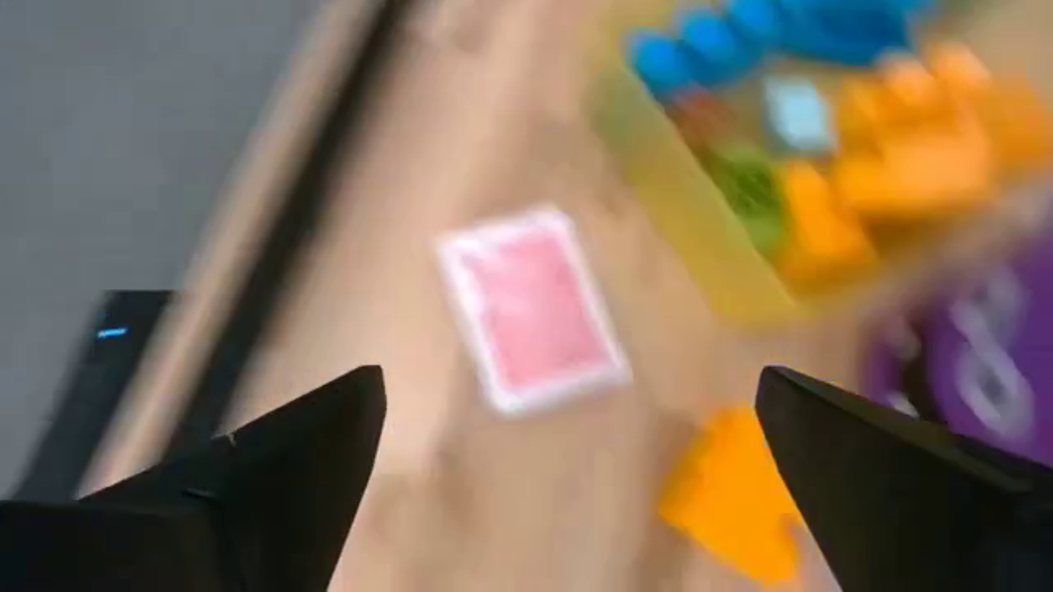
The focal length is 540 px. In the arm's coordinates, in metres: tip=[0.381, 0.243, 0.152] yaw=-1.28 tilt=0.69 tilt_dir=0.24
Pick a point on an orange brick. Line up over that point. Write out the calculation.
Orange brick: pixel (734, 492)
Where the gripper would land: (536, 449)
Gap right in the image ≈ 0.086 m
Gap up in the image ≈ -0.019 m
Image right, in the arm's axes = (cos(yaw), sin(yaw)) = (cos(-1.28), sin(-1.28)) = (0.287, -0.958)
Image up, in the arm's axes = (-sin(yaw), cos(yaw)) = (0.958, 0.287)
Move = gap right * image right + gap up * image up = 0.086 * (0.287, -0.958) + (-0.019) * (0.958, 0.287) = (0.006, -0.088) m
Target = tip + move = (0.381, 0.243) + (0.006, -0.088) = (0.387, 0.155) m
Length of the move = sqrt(0.006^2 + (-0.088)^2) = 0.088 m
Lined up already (within 0.02 m)? 0.088 >= 0.02, so no
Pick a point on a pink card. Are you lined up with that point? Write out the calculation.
Pink card: pixel (530, 308)
Where the gripper would land: (536, 449)
Gap right in the image ≈ -0.003 m
Gap up in the image ≈ 0.066 m
Image right, in the arm's axes = (cos(yaw), sin(yaw)) = (cos(-1.28), sin(-1.28)) = (0.287, -0.958)
Image up, in the arm's axes = (-sin(yaw), cos(yaw)) = (0.958, 0.287)
Move = gap right * image right + gap up * image up = -0.003 * (0.287, -0.958) + 0.066 * (0.958, 0.287) = (0.062, 0.022) m
Target = tip + move = (0.381, 0.243) + (0.062, 0.022) = (0.443, 0.265) m
Length of the move = sqrt(0.062^2 + 0.022^2) = 0.066 m
Lined up (within 0.02 m)? 0.066 >= 0.02, so no
